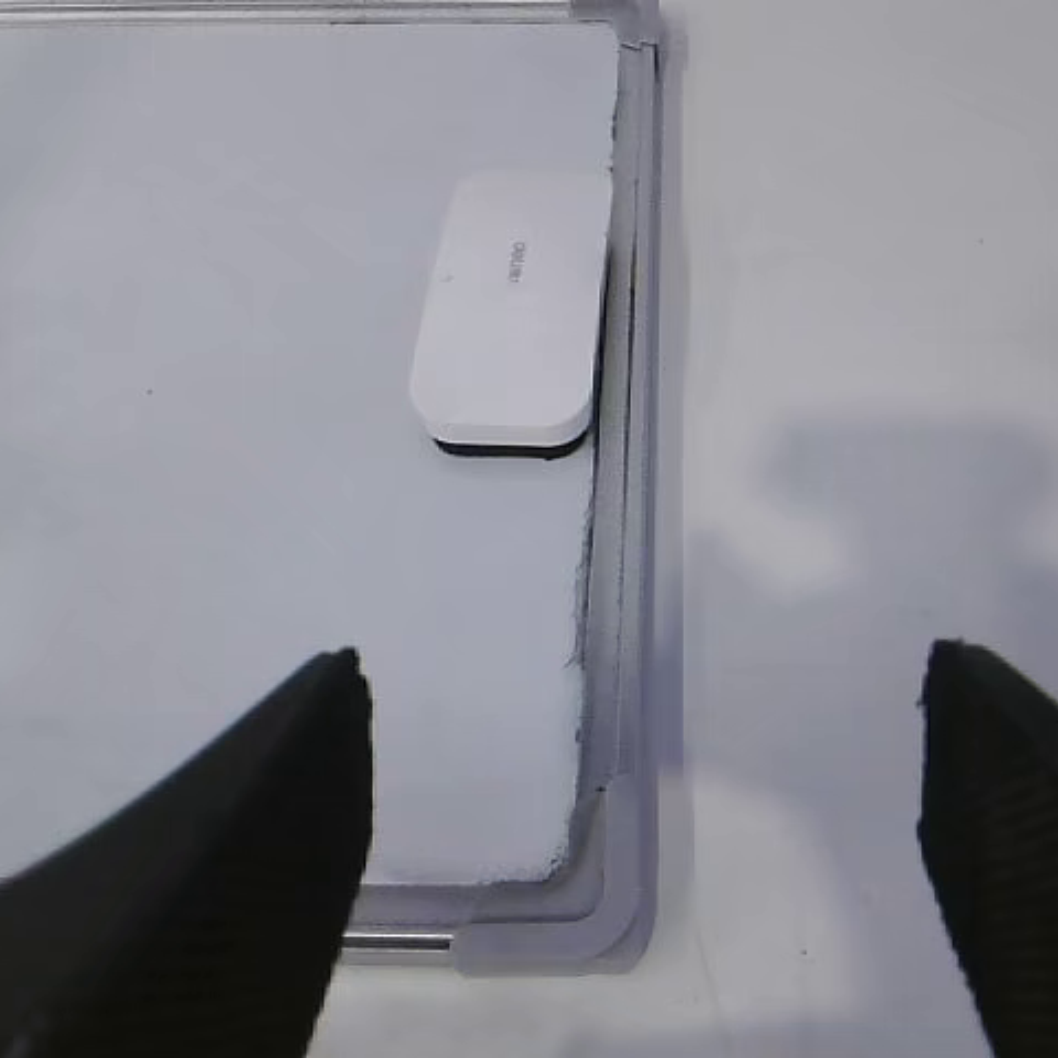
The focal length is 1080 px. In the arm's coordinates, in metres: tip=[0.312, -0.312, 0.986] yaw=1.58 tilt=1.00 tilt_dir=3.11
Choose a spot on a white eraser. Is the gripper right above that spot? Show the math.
White eraser: pixel (508, 336)
Where the gripper would land: (587, 988)
Gap right in the image ~ -0.031 m
Gap up in the image ~ 0.203 m
Image right, in the arm's axes = (cos(yaw), sin(yaw)) = (cos(1.58), sin(1.58)) = (-0.009, 1.000)
Image up, in the arm's axes = (-sin(yaw), cos(yaw)) = (-1.000, -0.009)
Move = gap right * image right + gap up * image up = -0.031 * (-0.009, 1.000) + 0.203 * (-1.000, -0.009) = (-0.203, -0.033) m
New position = tip + move = (0.312, -0.312) + (-0.203, -0.033) = (0.109, -0.345) m
Distance to move = sqrt((-0.203)**2 + (-0.033)**2) = 0.206 m
Lined up (within 0.02 m)? 0.206 >= 0.02, so no
